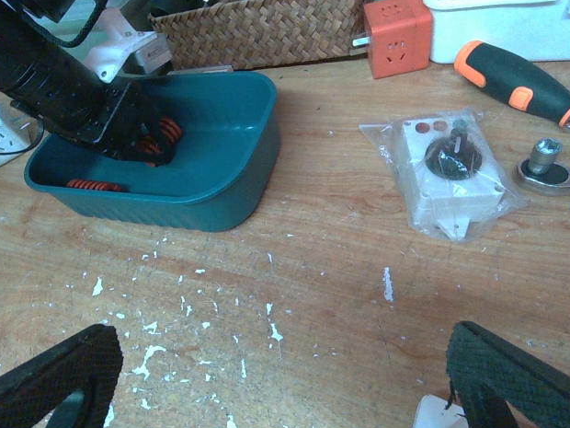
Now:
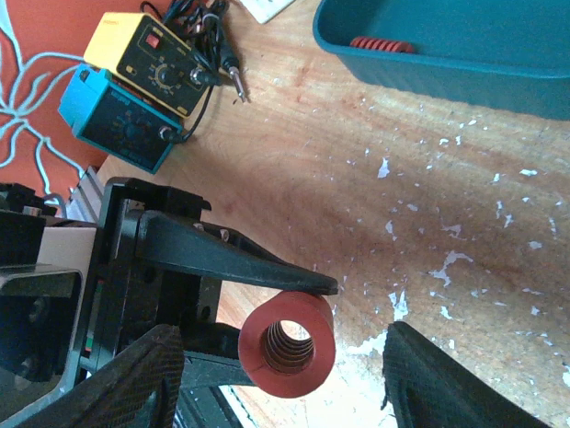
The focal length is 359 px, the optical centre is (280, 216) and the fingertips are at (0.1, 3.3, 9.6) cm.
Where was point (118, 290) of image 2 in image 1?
out of view
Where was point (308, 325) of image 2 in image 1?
out of view
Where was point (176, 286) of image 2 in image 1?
out of view
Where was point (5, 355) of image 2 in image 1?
out of view
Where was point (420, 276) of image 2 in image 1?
[125, 377]
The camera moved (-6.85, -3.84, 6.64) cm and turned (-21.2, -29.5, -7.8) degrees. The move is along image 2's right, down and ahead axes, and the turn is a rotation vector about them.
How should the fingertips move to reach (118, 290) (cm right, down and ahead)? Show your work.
Same point in image 1: out of view, so can't triangulate
Depth by eye ≈ 14.3 cm
Right of the camera = (x - centre x) × depth / focal length = (118 - 280) × 14.3 / 359 = -6.5 cm
Down from the camera = (y - centre y) × depth / focal length = (290 - 216) × 14.3 / 359 = 2.9 cm
Offset = (right, down, depth) - fingertips = (-6.5, 2.9, 14.3) - (0.1, 3.3, 9.6) = (-6.6, -0.4, 4.7) cm
If I closed now, would that point be between the fingertips? no
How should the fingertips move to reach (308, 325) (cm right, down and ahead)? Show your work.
Same point in image 1: out of view, so can't triangulate
Depth by eye ≈ 10.8 cm
Right of the camera = (x - centre x) × depth / focal length = (308 - 280) × 10.8 / 359 = 0.8 cm
Down from the camera = (y - centre y) × depth / focal length = (325 - 216) × 10.8 / 359 = 3.3 cm
Offset = (right, down, depth) - fingertips = (0.8, 3.3, 10.8) - (0.1, 3.3, 9.6) = (0.7, 0.0, 1.2) cm
If I closed now, would that point be between the fingertips? maybe
